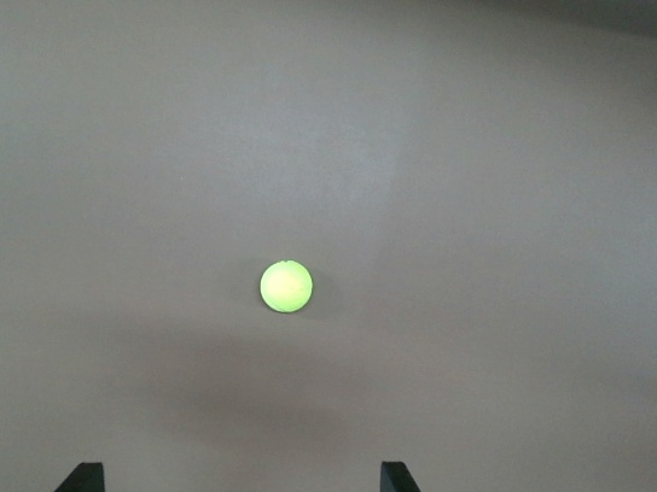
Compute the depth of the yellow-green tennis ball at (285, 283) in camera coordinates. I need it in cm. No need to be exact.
58
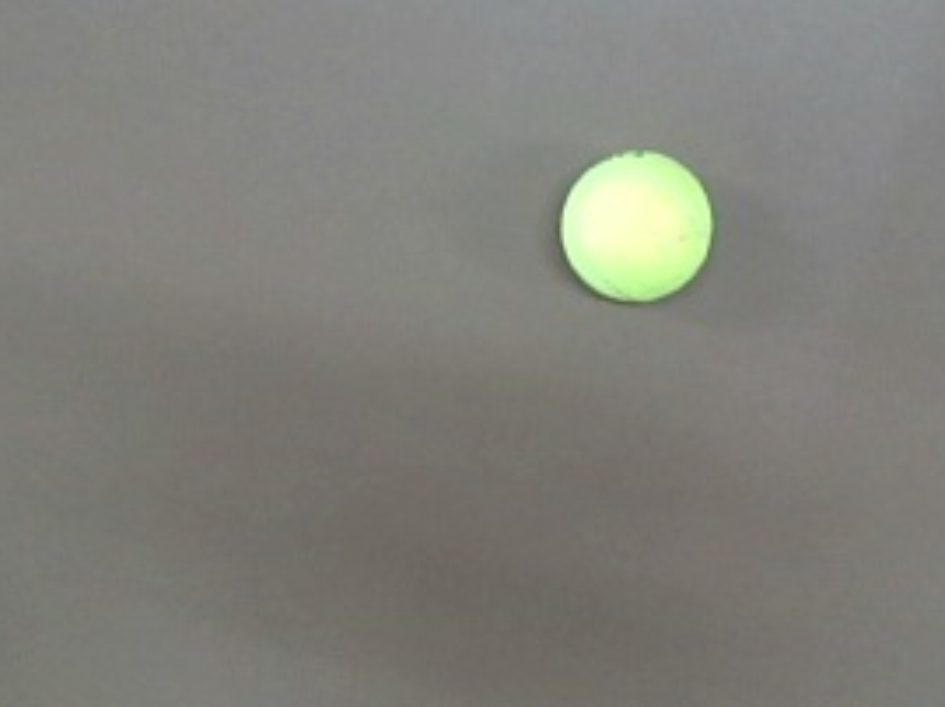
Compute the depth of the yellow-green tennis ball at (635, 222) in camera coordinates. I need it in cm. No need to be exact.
58
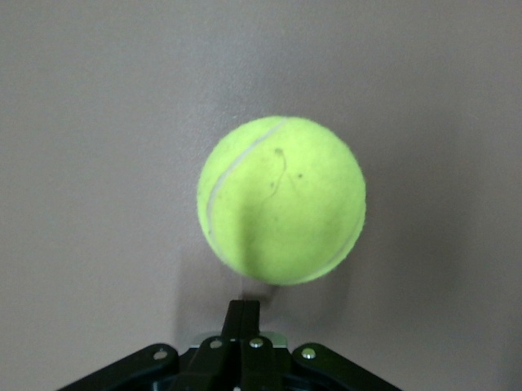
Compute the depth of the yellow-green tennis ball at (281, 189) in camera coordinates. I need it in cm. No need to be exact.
10
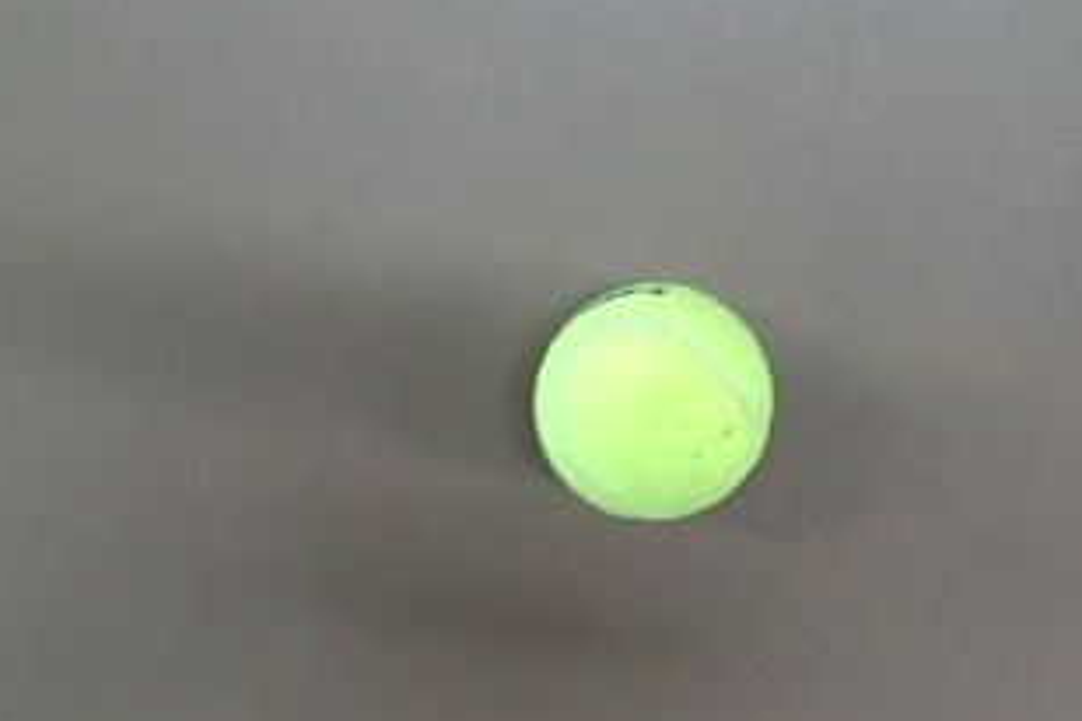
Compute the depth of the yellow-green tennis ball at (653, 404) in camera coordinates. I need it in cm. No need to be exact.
36
